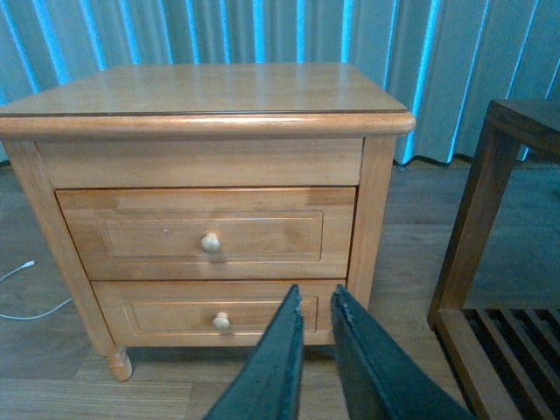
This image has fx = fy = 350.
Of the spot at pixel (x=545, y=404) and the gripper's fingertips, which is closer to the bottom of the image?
The spot at pixel (x=545, y=404).

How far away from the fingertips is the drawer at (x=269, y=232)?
~0.368 meters.

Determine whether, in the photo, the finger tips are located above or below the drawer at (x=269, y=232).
Below.

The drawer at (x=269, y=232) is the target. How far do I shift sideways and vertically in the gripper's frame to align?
0.024 meters left, 0.186 meters down.

